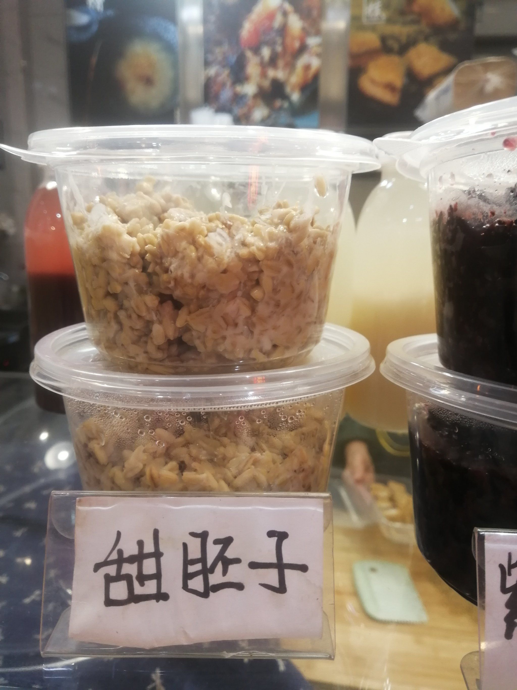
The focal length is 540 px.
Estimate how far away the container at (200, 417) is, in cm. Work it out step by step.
Edges: (30, 372), (371, 372)
True size ≈ 13.4 cm
Apparent size = 371 − 30 = 341 px
Distance from the camera = focal length × true size ÷ apparent size = 540 × 13.4 ÷ 341 = 21.2 cm
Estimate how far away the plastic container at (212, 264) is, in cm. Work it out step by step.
Edges: (2, 149), (374, 149)
True size ≈ 14.4 cm
Apparent size = 374 − 2 = 372 px
Distance from the camera = focal length × true size ÷ apparent size = 540 × 14.4 ÷ 372 = 20.9 cm
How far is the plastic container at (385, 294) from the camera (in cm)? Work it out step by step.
Edges: (389, 155), (374, 429)
True size ≈ 16.9 cm
Apparent size = √((389 − 374)² + (429 − 155)²) = 274 px
Distance from the camera = focal length × true size ÷ apparent size = 540 × 16.9 ÷ 274 = 33.3 cm
